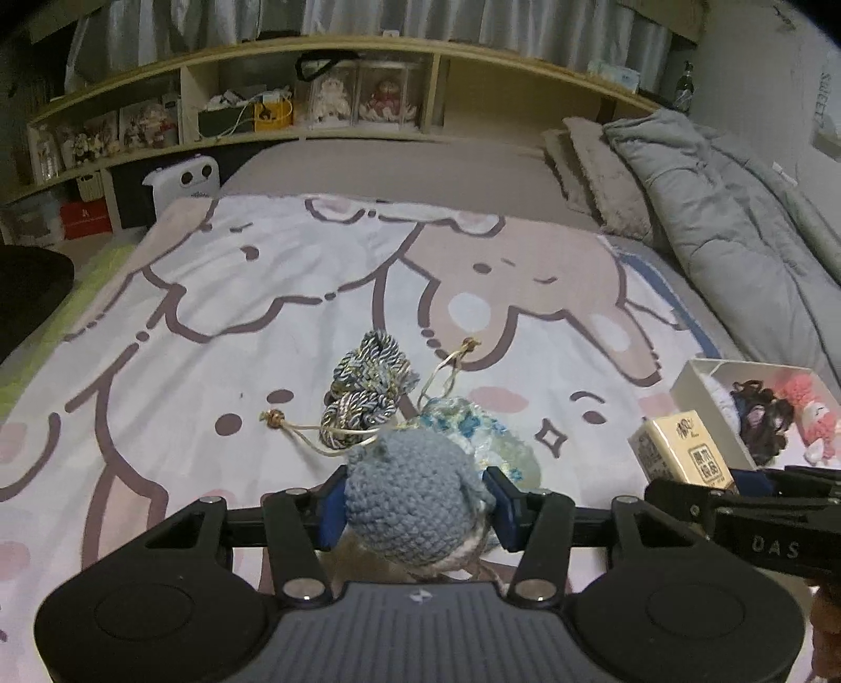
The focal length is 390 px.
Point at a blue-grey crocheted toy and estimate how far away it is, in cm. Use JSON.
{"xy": [419, 506], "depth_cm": 11.2}
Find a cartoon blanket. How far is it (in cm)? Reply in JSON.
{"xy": [138, 421], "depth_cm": 22.8}
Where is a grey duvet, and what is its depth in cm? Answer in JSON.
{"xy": [746, 255], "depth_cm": 49.2}
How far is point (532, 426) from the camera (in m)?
0.294
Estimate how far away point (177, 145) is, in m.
0.806
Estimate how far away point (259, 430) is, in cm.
25.1
